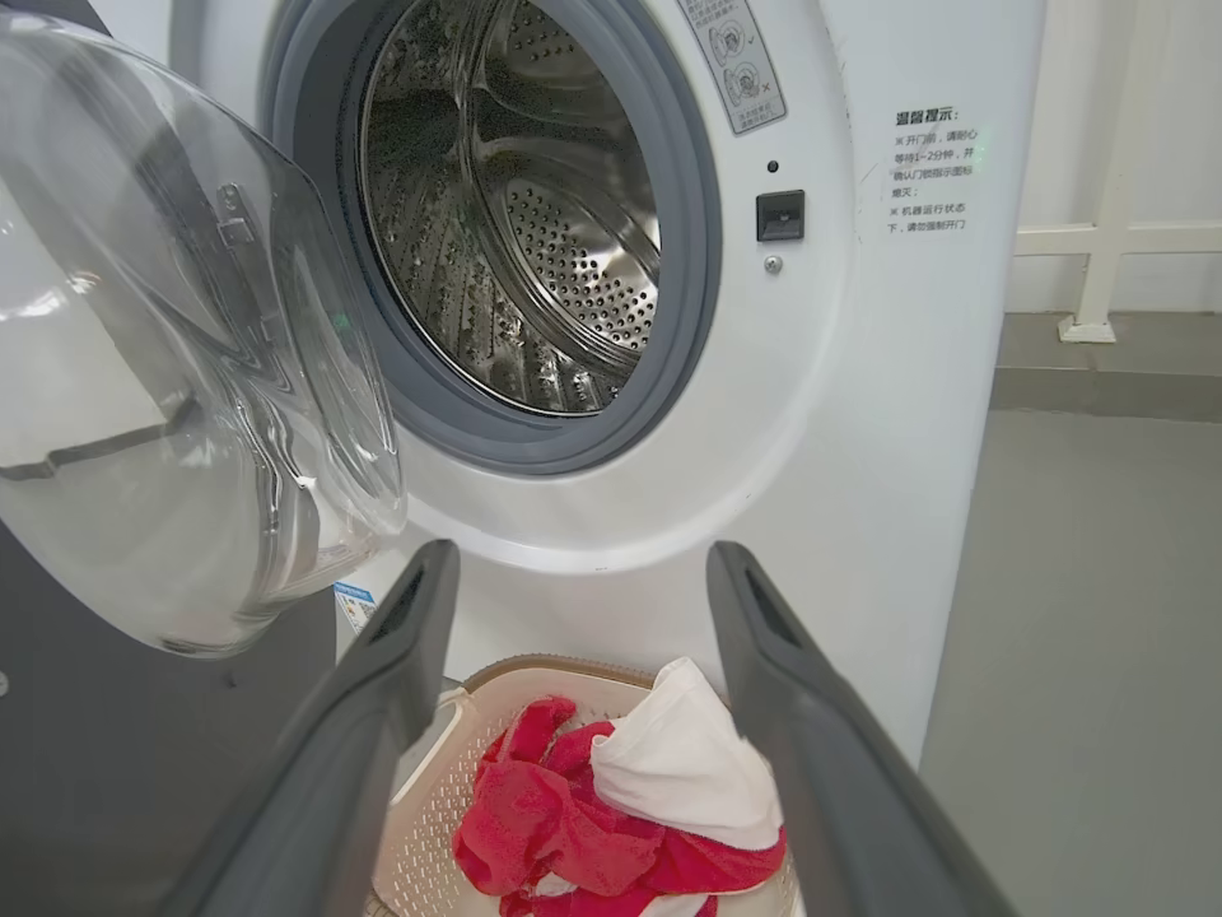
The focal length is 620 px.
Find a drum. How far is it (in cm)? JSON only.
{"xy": [525, 229], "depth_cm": 81.4}
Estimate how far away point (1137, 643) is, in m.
0.616
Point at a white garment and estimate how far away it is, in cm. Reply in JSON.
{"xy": [684, 766], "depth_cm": 44.3}
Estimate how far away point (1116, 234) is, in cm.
93.9
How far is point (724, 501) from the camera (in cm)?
40.9
